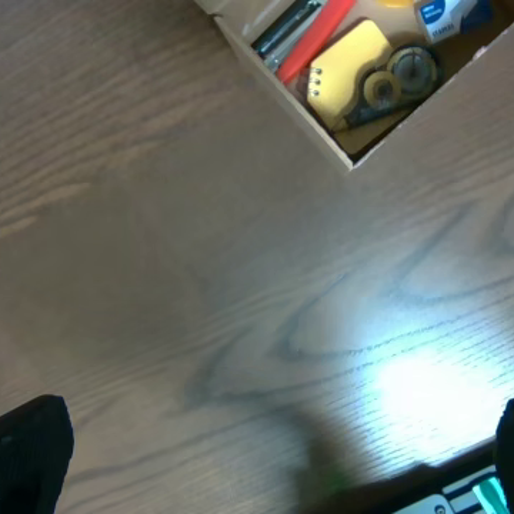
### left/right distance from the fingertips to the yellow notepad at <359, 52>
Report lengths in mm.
64 mm to the right

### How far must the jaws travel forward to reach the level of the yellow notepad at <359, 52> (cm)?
33.7 cm

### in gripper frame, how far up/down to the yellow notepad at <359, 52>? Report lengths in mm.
57 mm up

